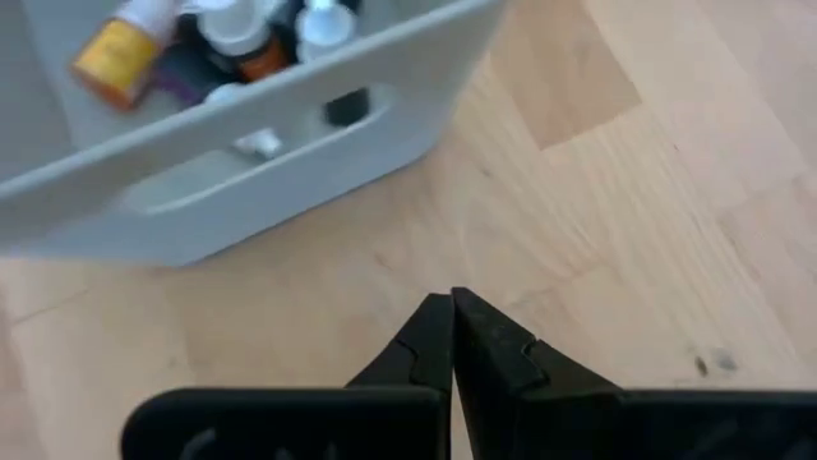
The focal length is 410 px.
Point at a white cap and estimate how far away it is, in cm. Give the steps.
Pixel: (234, 26)
Edges: (199, 28), (268, 28)
Span in the image = 268 - 199 = 69 px
Real span: about 2.2 cm
Depth = focal length * real span / span in the image = 410 * 2.2 / 69 = 13.1 cm
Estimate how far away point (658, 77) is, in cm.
16.6
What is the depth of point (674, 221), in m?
0.15
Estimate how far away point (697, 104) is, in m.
0.16
